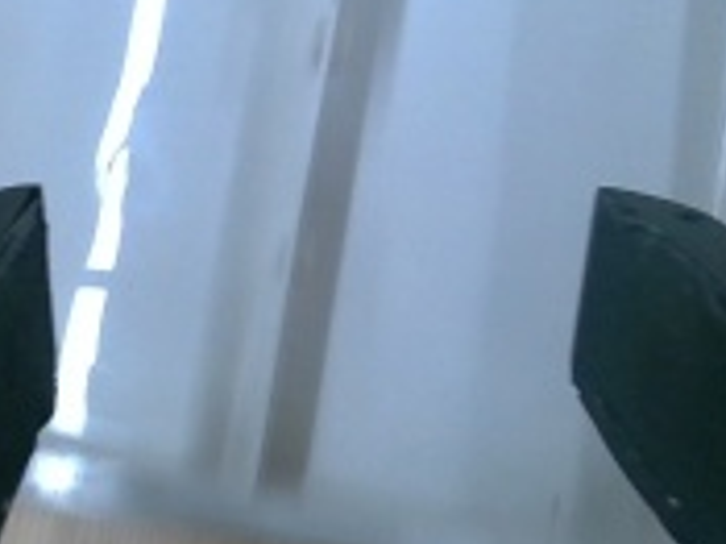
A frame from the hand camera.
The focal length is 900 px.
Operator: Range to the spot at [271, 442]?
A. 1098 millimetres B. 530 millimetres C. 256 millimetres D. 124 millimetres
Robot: C.
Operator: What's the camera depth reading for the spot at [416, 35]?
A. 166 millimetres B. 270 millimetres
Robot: B.
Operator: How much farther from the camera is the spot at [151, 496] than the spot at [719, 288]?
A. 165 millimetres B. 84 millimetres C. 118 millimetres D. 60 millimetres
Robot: A.
